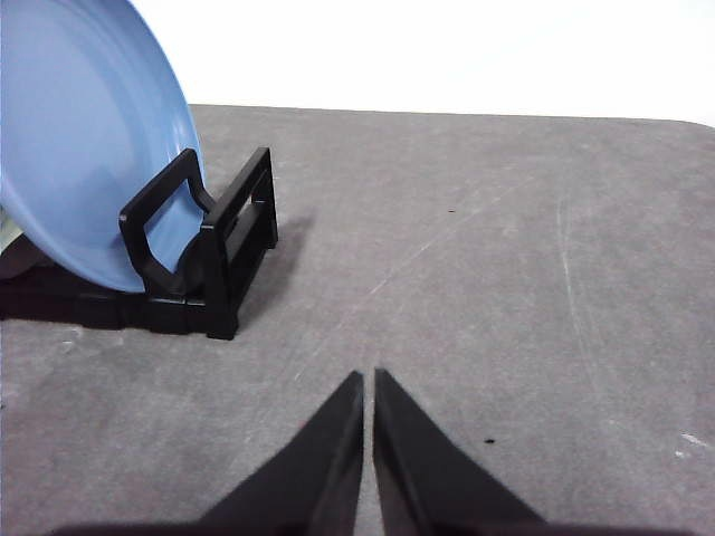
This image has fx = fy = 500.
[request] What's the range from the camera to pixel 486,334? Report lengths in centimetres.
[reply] 31.4 centimeters.
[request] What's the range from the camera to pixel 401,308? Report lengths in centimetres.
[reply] 33.4 centimeters.
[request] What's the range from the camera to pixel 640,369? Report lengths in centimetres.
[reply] 29.3 centimeters.
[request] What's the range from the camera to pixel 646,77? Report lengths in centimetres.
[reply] 65.1 centimeters.
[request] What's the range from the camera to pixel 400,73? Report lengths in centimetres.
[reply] 66.8 centimeters.
